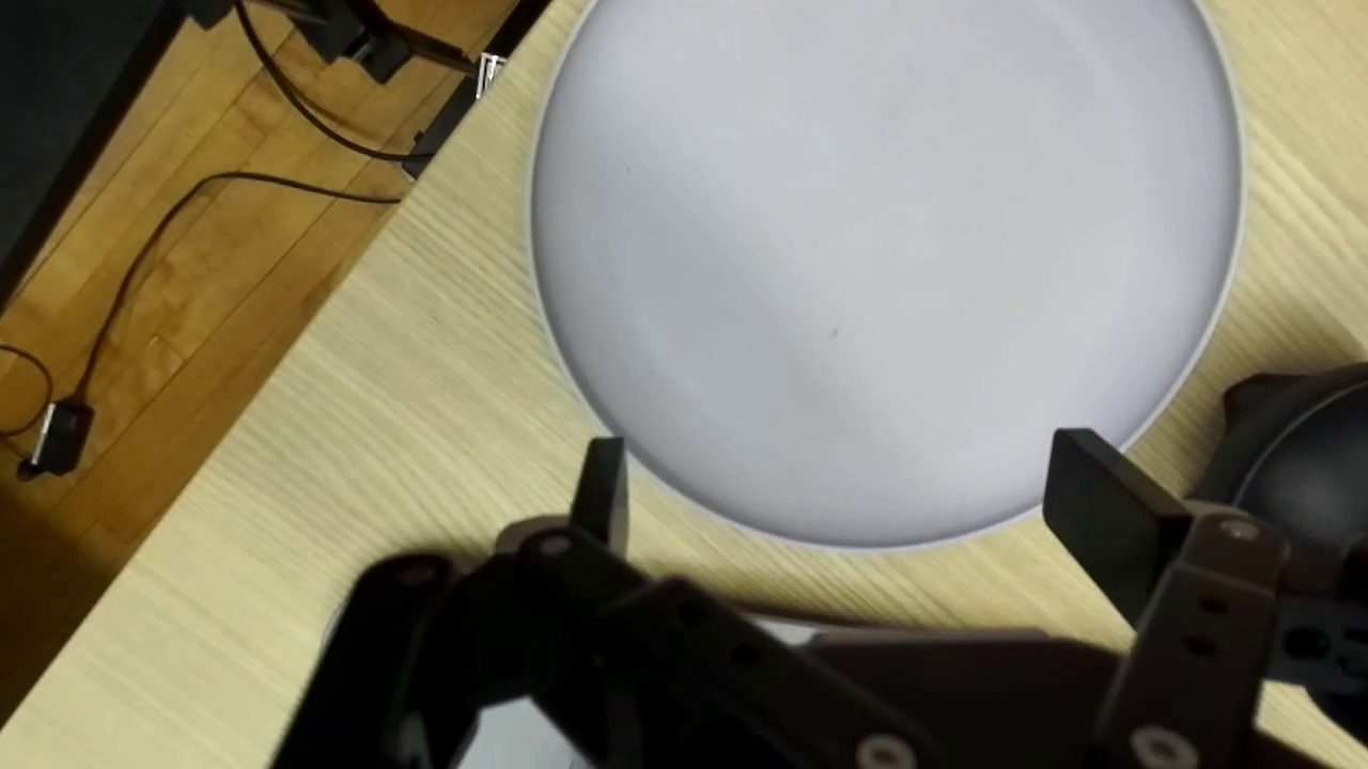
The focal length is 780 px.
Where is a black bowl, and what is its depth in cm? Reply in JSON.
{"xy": [1305, 458], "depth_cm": 28.7}
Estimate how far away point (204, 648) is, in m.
0.374
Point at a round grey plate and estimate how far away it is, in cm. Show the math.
Location: (888, 246)
Endpoints: (537, 275), (1228, 275)
Span in the image = 1228 - 537 = 691 px
Real span ≈ 26.4 cm
Depth = focal length × real span / span in the image = 780 × 26.4 / 691 = 29.8 cm
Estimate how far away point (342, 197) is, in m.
1.072
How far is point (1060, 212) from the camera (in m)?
0.299
